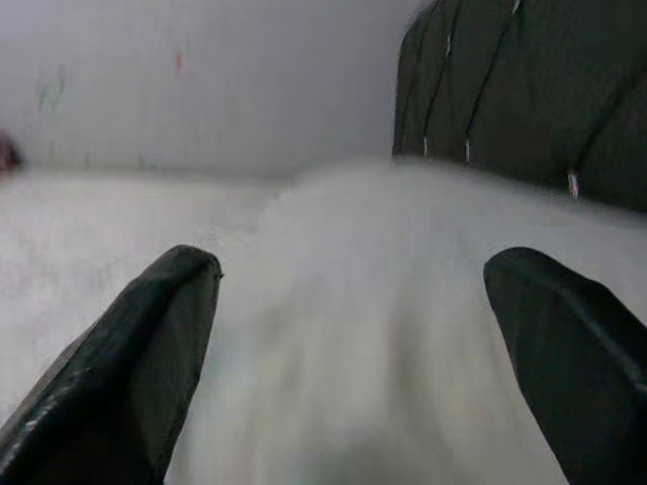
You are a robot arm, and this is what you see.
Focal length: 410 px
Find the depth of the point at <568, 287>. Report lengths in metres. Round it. Around 0.07 m.
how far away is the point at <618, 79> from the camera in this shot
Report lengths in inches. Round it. Its depth is about 13 in.
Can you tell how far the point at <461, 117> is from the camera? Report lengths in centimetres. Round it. The camera is 67 cm from the point at <461, 117>.
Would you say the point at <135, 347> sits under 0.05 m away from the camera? Nope
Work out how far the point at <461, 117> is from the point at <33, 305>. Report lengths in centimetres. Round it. Roughly 65 cm.
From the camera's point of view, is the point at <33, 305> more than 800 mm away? Nope
